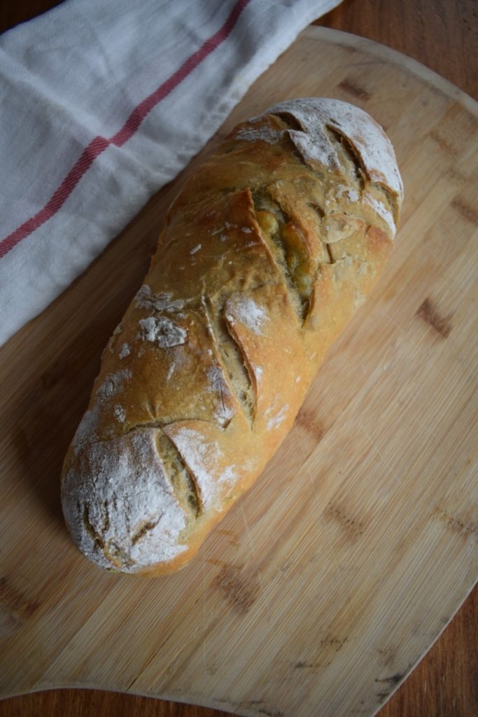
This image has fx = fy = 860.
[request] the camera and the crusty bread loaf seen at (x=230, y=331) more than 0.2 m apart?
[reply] Yes
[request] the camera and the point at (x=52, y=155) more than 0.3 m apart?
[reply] Yes
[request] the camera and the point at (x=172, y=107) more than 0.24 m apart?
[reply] Yes
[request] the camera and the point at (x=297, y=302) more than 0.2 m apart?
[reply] Yes
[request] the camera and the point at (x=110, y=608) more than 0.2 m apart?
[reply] Yes
